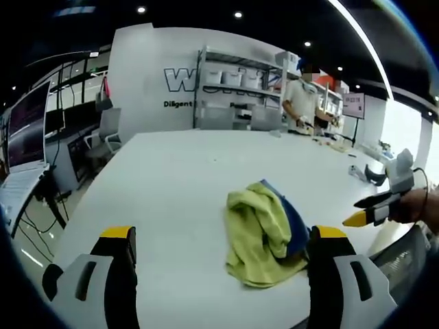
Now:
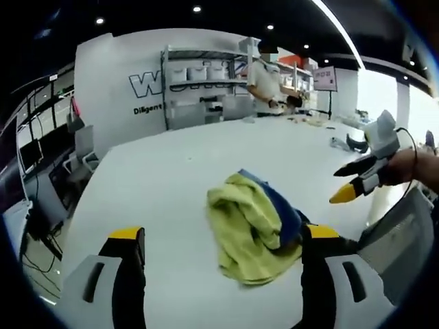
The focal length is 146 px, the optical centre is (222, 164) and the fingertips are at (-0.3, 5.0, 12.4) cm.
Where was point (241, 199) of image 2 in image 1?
[259, 206]
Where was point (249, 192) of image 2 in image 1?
[267, 200]
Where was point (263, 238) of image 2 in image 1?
[271, 246]
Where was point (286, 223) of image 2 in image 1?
[295, 236]
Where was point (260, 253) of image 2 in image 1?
[266, 259]
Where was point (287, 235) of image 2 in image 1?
[294, 247]
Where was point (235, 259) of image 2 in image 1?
[243, 260]
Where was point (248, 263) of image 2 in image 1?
[254, 266]
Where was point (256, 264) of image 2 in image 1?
[261, 268]
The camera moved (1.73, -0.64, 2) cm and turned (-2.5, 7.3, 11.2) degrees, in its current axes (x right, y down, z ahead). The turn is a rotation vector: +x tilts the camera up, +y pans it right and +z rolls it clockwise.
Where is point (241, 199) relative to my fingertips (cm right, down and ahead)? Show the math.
Same point in image 1: (259, 206)
Lens distortion: small
With the camera's turn undone = (259, 206) rotated by (2.5, -7.3, -11.2) degrees = (246, 192)
Disparity in y = 192 - 199 = -7 px, too small to triangulate
Estimated depth: about 24.7 cm
Right of the camera: about 3.2 cm
Down from the camera: about 6.2 cm
From the fingertips = (right, down, depth) - fingertips = (3.2, 6.2, 24.7) - (-0.3, 5.0, 12.4) = (3.5, 1.2, 12.3) cm
Between the fingers? no
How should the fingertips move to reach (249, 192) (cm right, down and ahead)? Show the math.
Same point in image 1: (267, 200)
Lens distortion: small
With the camera's turn undone = (267, 200) rotated by (2.5, -7.3, -11.2) degrees = (252, 185)
Disparity in y = 185 - 192 = -7 px, too small to triangulate
Estimated depth: about 29.3 cm
Right of the camera: about 5.4 cm
Down from the camera: about 5.8 cm
From the fingertips = (right, down, depth) - fingertips = (5.4, 5.8, 29.3) - (-0.3, 5.0, 12.4) = (5.7, 0.8, 16.9) cm
Between the fingers? no
